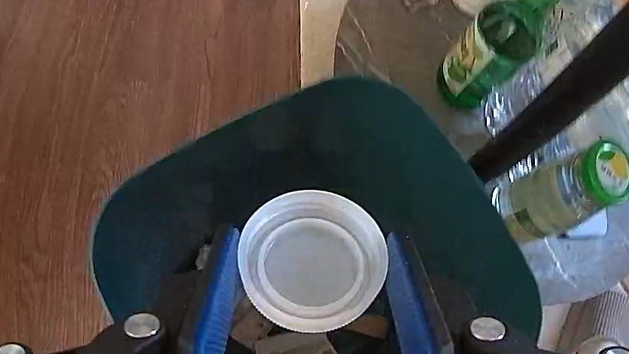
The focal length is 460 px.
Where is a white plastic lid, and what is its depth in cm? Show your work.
Pixel: (313, 261)
Edges: (295, 190), (331, 331)
Apparent size = sqrt((331 - 295)^2 + (331 - 190)^2) = 146 px
Real size ≈ 4.0 cm
Distance from the camera = focal length * real size / apparent size = 460 * 4.0 / 146 = 12.6 cm
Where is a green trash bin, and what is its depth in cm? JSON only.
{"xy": [317, 143], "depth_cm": 36.3}
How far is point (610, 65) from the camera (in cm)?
19.3
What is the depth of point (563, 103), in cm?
23.4
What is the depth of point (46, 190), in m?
0.50
